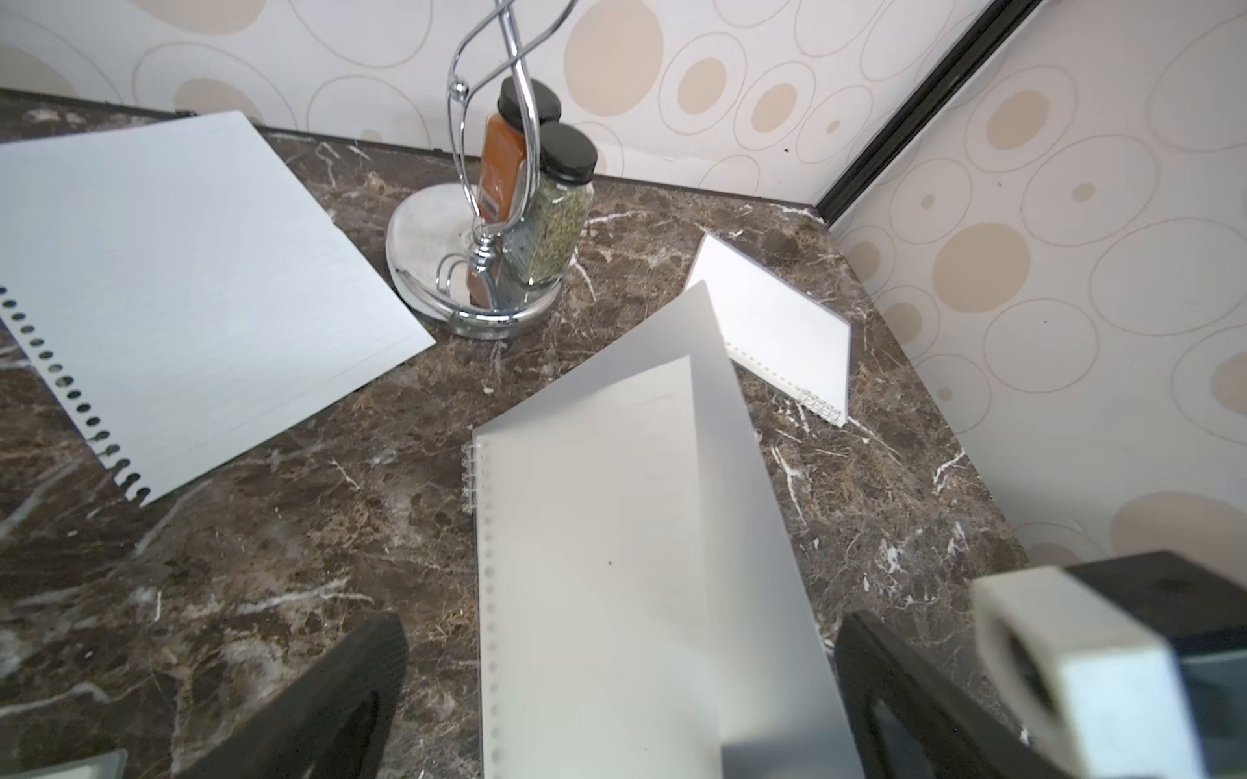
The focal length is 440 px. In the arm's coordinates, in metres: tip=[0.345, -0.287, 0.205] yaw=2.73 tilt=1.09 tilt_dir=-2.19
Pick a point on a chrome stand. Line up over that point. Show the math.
Chrome stand: at (443, 241)
Where the gripper would land: (489, 671)
Error right in the picture ≈ -0.083 m
Error up in the picture ≈ 0.275 m
Picture right, in the arm's axes = (cos(yaw), sin(yaw)) = (cos(2.73), sin(2.73)) = (-0.916, 0.400)
Picture up, in the arm's axes = (-sin(yaw), cos(yaw)) = (-0.400, -0.916)
Move = error right · picture right + error up · picture up = -0.083 · (-0.916, 0.400) + 0.275 · (-0.400, -0.916) = (-0.034, -0.285) m
Target = tip + move = (0.345, -0.287) + (-0.034, -0.285) = (0.311, -0.572) m
Length of the move = √((-0.034)² + (-0.285)²) = 0.287 m
Lined up to begin with (within 0.02 m)? 0.287 ≥ 0.02, so no
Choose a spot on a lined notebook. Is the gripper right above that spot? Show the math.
Lined notebook: at (197, 312)
Where the gripper would land: (489, 671)
Error right in the picture ≈ -0.210 m
Error up in the picture ≈ 0.179 m
Picture right, in the arm's axes = (cos(yaw), sin(yaw)) = (cos(2.73), sin(2.73)) = (-0.916, 0.400)
Picture up, in the arm's axes = (-sin(yaw), cos(yaw)) = (-0.400, -0.916)
Move = error right · picture right + error up · picture up = -0.210 · (-0.916, 0.400) + 0.179 · (-0.400, -0.916) = (0.121, -0.248) m
Target = tip + move = (0.345, -0.287) + (0.121, -0.248) = (0.466, -0.535) m
Length of the move = √(0.121² + (-0.248)²) = 0.276 m
Lined up (within 0.02 m)? 0.276 ≥ 0.02, so no
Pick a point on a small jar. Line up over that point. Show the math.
Small jar: at (539, 247)
Where the gripper would land: (489, 671)
Error right in the picture ≈ -0.013 m (measured parallel to the ground, though from here the point appears right of the landing spot)
Error up in the picture ≈ 0.250 m
Picture right, in the arm's axes = (cos(yaw), sin(yaw)) = (cos(2.73), sin(2.73)) = (-0.916, 0.400)
Picture up, in the arm's axes = (-sin(yaw), cos(yaw)) = (-0.400, -0.916)
Move = error right · picture right + error up · picture up = -0.013 · (-0.916, 0.400) + 0.250 · (-0.400, -0.916) = (-0.088, -0.234) m
Target = tip + move = (0.345, -0.287) + (-0.088, -0.234) = (0.257, -0.521) m
Length of the move = √((-0.088)² + (-0.234)²) = 0.250 m
Lined up to begin with (within 0.02 m)? 0.250 ≥ 0.02, so no
